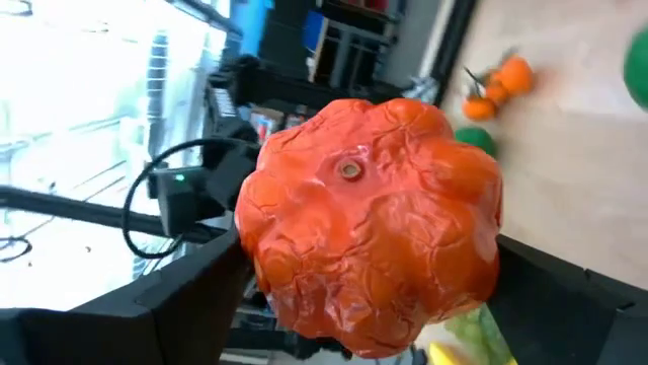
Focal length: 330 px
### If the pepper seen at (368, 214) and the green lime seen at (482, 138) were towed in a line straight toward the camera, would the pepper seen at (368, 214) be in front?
Yes

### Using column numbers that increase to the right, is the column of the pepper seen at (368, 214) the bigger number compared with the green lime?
No

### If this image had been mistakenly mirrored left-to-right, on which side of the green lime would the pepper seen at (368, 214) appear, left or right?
Right

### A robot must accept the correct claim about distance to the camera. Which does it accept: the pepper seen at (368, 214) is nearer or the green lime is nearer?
The pepper is nearer

